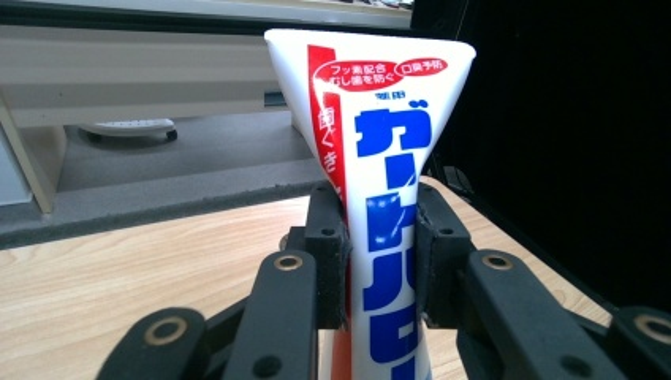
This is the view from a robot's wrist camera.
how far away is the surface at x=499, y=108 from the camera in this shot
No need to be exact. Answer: About 110 cm from the camera.
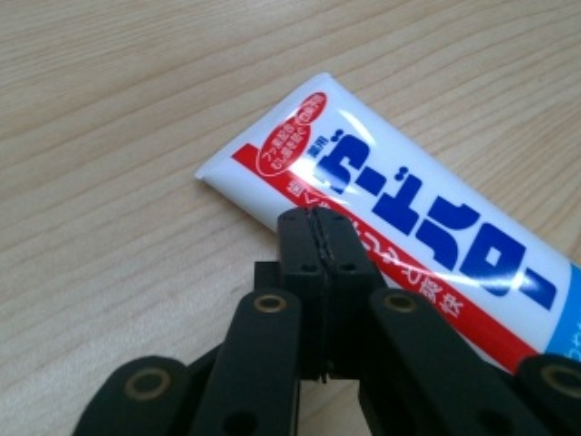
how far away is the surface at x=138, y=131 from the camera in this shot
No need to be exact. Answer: About 13 cm from the camera.
